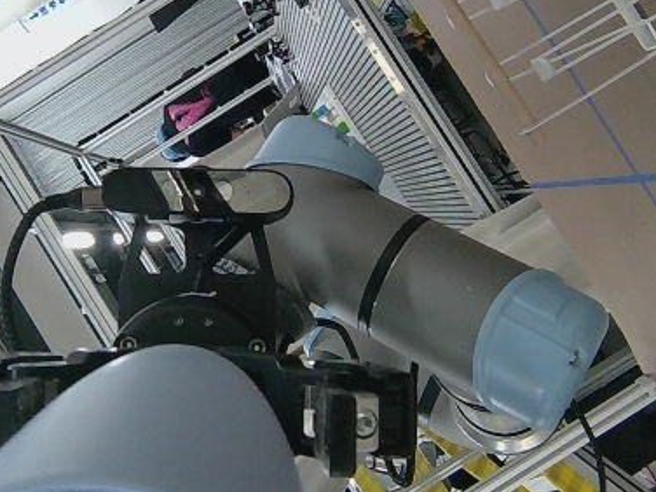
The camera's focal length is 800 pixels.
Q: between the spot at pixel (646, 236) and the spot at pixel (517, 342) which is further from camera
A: I'd go with the spot at pixel (646, 236).
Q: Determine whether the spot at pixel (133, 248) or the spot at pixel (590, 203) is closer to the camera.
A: The closer one is the spot at pixel (133, 248).
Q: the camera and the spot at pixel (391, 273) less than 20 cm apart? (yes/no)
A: no
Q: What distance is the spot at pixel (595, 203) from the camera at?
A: The depth is 116.4 cm.
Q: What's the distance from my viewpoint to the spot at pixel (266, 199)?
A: Depth: 37.3 cm.
